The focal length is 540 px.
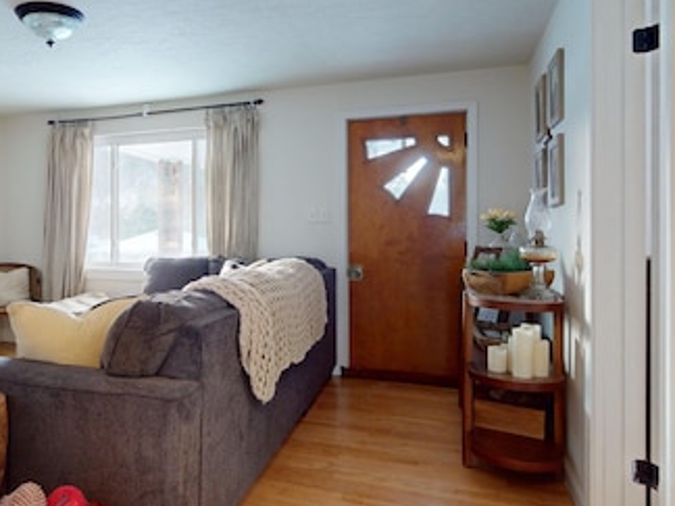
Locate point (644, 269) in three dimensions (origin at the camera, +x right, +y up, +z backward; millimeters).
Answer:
(1019, -48, -2187)

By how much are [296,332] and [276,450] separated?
587 mm

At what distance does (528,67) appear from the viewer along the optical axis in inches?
161

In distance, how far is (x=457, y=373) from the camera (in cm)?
420

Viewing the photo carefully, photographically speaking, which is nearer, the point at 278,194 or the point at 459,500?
the point at 459,500

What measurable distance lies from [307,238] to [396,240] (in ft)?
2.21

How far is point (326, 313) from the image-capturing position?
3682mm

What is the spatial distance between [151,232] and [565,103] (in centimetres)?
333

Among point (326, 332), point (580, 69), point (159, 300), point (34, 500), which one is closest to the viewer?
point (34, 500)

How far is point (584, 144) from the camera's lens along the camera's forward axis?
233 cm

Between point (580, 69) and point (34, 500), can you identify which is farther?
point (580, 69)

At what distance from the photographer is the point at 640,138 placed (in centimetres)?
217

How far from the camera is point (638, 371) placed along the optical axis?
2.22m

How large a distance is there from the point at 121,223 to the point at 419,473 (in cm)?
333

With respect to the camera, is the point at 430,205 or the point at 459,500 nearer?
the point at 459,500

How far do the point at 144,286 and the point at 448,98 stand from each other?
274 cm

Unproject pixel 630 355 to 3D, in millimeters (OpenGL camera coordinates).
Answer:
(979, -350, -2216)

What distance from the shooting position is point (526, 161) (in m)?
4.10

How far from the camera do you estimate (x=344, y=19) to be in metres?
2.94

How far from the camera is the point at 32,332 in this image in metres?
1.72

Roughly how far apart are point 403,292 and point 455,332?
0.44 m

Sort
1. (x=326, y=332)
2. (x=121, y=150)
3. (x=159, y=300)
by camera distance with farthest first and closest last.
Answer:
(x=121, y=150)
(x=326, y=332)
(x=159, y=300)

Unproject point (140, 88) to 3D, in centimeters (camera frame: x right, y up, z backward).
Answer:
(-156, 131, -395)
